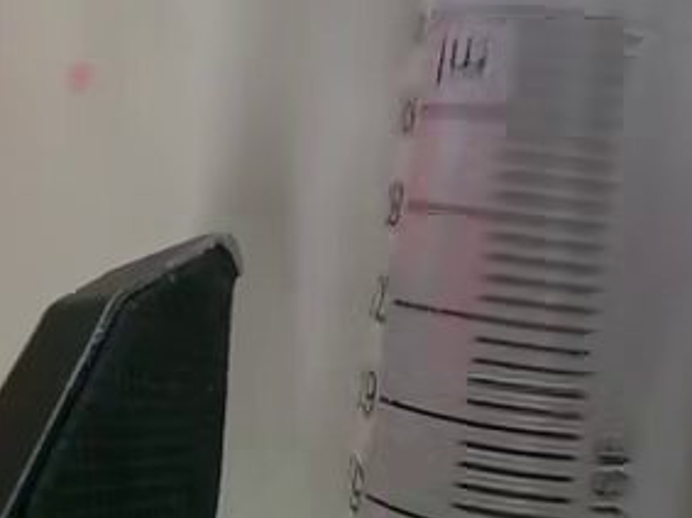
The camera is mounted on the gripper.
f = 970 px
Let me know the depth of the syringe @ (541, 296). Round it.

Roughly 9 centimeters

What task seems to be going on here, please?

Possibly viewing or reading a measuring scale.

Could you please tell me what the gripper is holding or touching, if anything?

The visible dark gripper finger does not appear to be holding or touching anything.

Is point (614, 382) at a shallower depth than point (191, 169)?

Yes

How much is the distance from the syringe @ (541, 296) to point (57, 494)? Round it.

Roughly 4 centimeters

Using depth, how far is point (191, 169) from point (191, 463)? Round it.

Roughly 5 centimeters

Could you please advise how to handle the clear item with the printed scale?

Grip it gently and keep it steady.

